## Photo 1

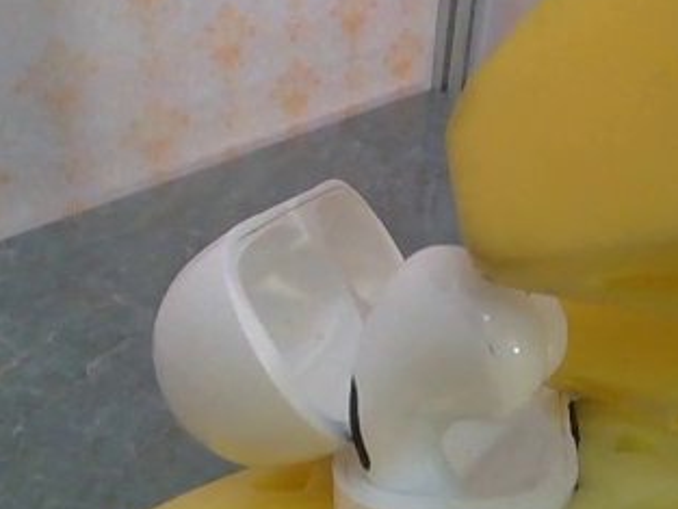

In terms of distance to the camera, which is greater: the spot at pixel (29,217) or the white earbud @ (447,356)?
the spot at pixel (29,217)
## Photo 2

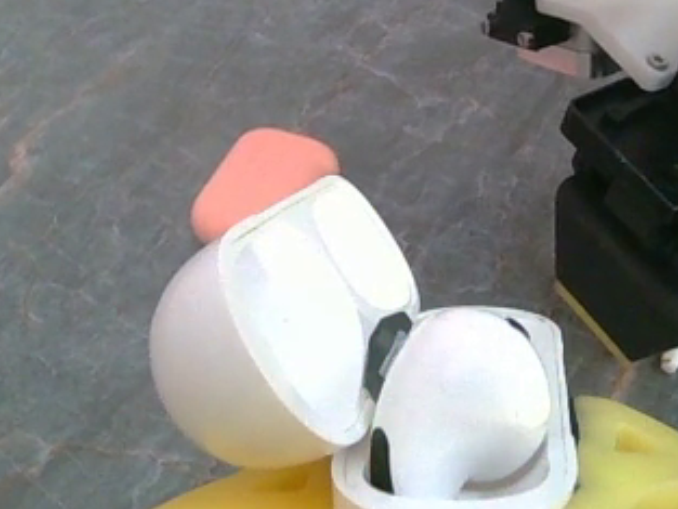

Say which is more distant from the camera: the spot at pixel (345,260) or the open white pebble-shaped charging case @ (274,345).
the spot at pixel (345,260)
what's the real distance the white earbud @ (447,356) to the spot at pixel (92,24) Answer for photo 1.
approximately 58.1 cm
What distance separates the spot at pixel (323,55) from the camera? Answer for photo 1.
approximately 76.5 cm
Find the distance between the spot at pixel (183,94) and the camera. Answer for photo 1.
approximately 67.8 cm
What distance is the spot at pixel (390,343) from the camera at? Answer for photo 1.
approximately 7.4 cm
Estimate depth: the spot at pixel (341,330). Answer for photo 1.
approximately 8.2 cm
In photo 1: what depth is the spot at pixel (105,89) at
approximately 62.9 cm
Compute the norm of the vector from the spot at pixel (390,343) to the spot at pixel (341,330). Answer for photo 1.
approximately 0.9 cm
